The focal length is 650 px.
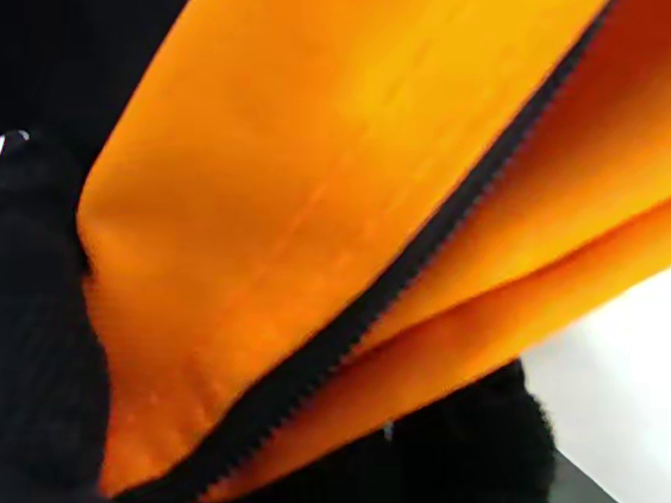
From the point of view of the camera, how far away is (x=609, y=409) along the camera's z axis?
608 mm

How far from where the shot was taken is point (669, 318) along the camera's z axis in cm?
62.3

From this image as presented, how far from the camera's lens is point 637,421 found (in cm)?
59.9

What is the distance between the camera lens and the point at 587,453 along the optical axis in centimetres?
59.7

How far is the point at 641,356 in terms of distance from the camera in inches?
24.37
